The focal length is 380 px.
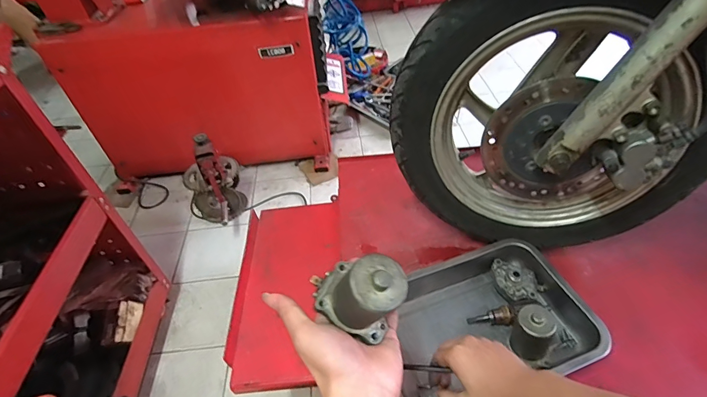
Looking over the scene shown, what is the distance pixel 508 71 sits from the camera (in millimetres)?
1574

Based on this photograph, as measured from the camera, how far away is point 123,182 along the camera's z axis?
138.4 cm

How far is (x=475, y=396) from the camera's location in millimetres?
430

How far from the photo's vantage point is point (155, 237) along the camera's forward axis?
1190 millimetres

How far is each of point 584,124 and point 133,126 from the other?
1317 mm

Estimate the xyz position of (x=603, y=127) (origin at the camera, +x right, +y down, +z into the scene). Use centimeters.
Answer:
(28.8, -8.2, 43.7)

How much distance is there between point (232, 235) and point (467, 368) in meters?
0.898

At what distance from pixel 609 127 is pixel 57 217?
0.951 m

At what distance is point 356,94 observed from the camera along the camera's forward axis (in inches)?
63.03

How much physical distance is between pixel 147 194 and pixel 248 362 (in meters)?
0.978

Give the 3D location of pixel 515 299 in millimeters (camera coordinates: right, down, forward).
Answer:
(252, 158, 589)

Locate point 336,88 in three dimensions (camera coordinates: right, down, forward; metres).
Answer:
(-0.057, -0.369, 1.271)

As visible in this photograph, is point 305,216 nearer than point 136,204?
Yes

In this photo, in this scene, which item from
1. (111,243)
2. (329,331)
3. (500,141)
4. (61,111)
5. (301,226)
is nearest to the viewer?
(329,331)

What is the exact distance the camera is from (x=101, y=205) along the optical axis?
76.3 centimetres

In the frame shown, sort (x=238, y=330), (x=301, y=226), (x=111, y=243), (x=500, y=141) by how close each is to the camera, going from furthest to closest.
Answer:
(x=111, y=243) → (x=301, y=226) → (x=238, y=330) → (x=500, y=141)

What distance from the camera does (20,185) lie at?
742 millimetres

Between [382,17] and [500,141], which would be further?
[382,17]

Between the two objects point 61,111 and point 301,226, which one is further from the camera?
point 61,111

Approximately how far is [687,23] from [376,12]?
2075mm

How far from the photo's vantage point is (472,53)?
49.1cm

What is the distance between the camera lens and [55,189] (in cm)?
75.7

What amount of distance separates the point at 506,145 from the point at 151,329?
0.893 meters
